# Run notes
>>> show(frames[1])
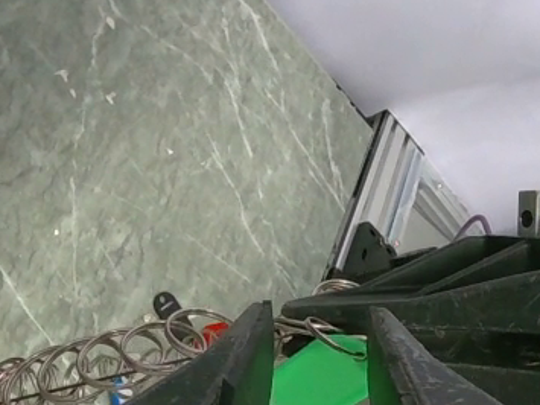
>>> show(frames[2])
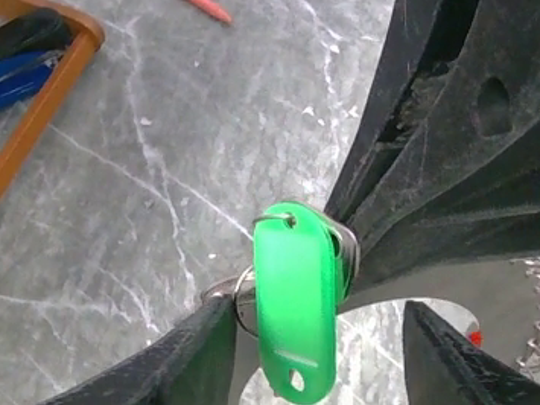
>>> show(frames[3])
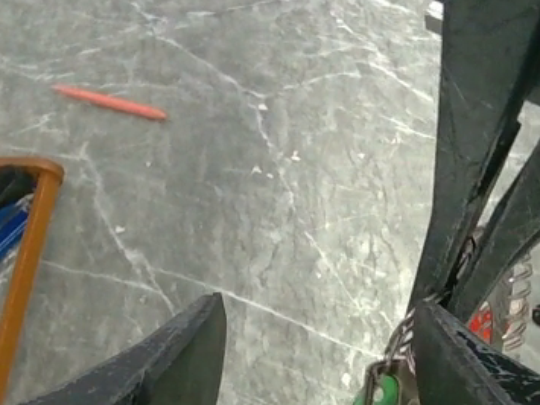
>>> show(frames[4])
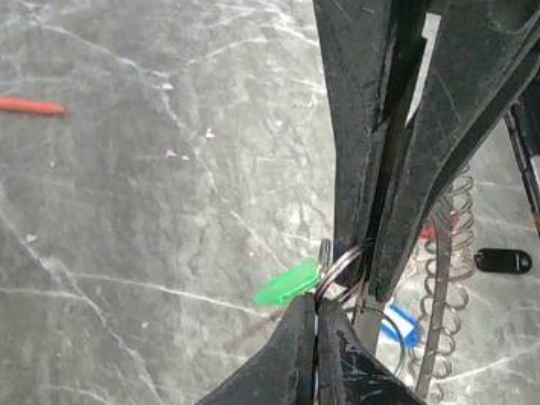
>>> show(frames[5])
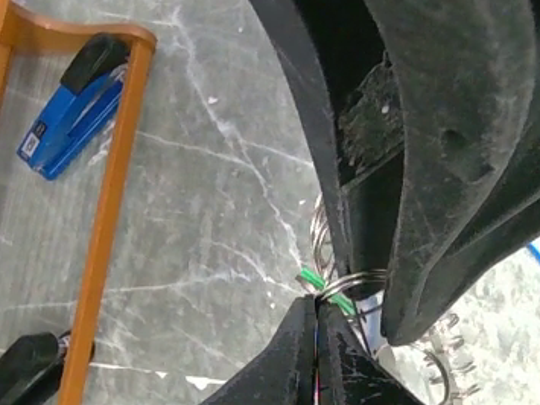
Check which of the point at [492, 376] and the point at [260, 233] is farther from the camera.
point at [260, 233]
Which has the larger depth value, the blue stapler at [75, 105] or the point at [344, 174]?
blue stapler at [75, 105]
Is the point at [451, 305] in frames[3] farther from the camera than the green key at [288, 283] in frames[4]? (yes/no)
no
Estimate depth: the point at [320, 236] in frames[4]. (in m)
0.526
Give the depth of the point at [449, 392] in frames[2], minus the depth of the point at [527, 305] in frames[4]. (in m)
-0.386
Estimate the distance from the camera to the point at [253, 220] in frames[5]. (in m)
0.541
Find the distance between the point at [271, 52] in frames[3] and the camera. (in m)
0.684
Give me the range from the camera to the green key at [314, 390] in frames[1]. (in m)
0.162
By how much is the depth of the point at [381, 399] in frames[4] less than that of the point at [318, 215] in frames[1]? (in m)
0.583
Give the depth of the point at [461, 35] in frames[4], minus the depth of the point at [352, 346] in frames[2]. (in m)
-0.364
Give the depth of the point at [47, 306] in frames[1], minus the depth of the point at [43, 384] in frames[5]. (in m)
-0.105
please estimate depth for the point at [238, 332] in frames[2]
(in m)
0.151
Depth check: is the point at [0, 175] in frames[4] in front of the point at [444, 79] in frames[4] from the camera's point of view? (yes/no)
no
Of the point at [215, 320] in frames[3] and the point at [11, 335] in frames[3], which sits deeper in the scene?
point at [11, 335] in frames[3]
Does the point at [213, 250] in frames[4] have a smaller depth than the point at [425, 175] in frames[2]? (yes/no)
no
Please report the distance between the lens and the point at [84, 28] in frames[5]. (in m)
0.607
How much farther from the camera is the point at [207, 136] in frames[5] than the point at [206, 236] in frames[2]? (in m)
0.076
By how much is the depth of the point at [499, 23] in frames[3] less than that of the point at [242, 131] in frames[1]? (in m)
0.509
